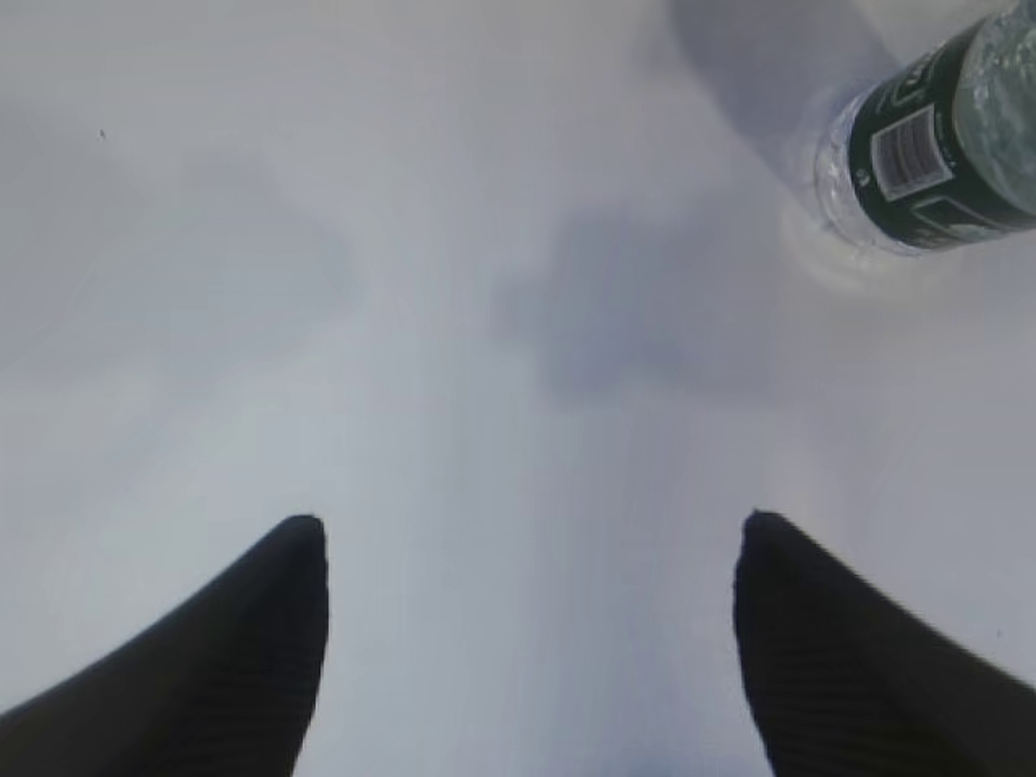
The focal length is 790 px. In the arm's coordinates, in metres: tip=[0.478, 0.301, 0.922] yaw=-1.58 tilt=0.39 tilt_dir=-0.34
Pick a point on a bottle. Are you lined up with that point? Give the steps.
Bottle: at (926, 161)
Going straight down, the gripper lands at: (468, 459)
Error right in the picture ≈ 0.116 m
Error up in the picture ≈ 0.087 m
Picture right, in the arm's axes = (cos(yaw), sin(yaw)) = (cos(-1.58), sin(-1.58)) = (-0.009, -1.000)
Picture up, in the arm's axes = (-sin(yaw), cos(yaw)) = (1.000, -0.009)
Move = error right * picture right + error up * picture up = 0.116 * (-0.009, -1.000) + 0.087 * (1.000, -0.009) = (0.086, -0.117) m
Goal = tip + move = (0.478, 0.301) + (0.086, -0.117) = (0.564, 0.184) m
Length of the move = sqrt(0.086^2 + (-0.117)^2) = 0.145 m
Lined up (within 0.02 m)? 0.145 >= 0.02, so no
